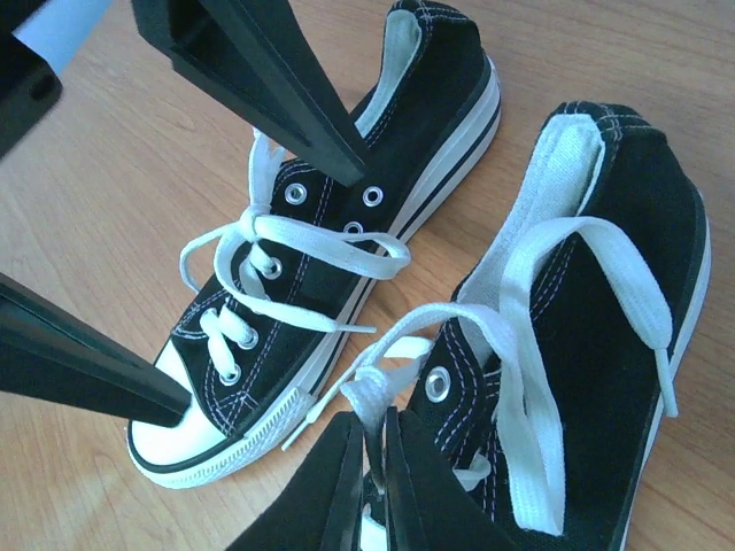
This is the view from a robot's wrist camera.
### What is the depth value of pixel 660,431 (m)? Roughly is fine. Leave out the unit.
0.15

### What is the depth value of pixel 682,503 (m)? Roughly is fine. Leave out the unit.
0.14

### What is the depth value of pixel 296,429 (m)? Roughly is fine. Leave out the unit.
0.21

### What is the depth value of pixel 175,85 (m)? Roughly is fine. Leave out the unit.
0.39

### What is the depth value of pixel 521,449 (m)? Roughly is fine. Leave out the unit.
0.11

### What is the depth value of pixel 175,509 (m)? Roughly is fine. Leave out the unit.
0.24

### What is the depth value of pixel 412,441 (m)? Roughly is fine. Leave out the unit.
0.07

